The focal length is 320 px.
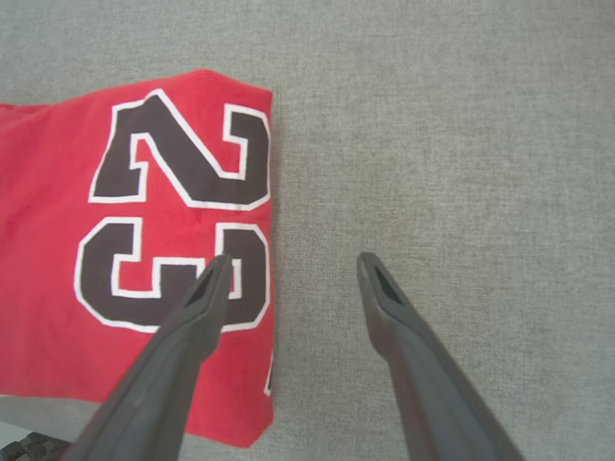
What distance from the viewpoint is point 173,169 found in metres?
0.12

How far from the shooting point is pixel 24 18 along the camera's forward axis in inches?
8.46

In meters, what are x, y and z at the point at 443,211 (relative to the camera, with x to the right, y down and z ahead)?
(0.059, -0.008, 0.140)

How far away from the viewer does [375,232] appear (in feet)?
0.46

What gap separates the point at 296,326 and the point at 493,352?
0.08m

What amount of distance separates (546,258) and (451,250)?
38 mm

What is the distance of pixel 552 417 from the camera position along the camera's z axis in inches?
4.68

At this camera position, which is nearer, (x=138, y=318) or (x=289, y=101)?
(x=138, y=318)

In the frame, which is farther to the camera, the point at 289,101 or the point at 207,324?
the point at 289,101

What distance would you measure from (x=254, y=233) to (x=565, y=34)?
0.17 metres

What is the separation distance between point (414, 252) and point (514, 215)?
0.04m

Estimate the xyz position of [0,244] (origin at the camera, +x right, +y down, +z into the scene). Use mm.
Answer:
(-144, 6, 142)

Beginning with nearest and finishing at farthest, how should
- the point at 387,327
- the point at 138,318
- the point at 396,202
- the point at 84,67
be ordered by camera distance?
the point at 387,327
the point at 138,318
the point at 396,202
the point at 84,67

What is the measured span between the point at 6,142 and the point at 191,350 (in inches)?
6.13

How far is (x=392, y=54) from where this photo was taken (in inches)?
6.32

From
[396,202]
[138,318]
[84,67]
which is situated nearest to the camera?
[138,318]

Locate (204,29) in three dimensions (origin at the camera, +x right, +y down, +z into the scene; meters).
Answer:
(-0.058, -0.112, 0.182)

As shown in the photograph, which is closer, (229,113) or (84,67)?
(229,113)

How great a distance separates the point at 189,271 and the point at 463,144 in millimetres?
130

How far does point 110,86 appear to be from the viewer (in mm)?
183

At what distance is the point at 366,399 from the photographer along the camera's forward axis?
131 mm

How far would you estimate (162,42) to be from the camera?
18.5 cm

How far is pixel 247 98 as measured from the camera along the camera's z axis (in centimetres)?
13.6
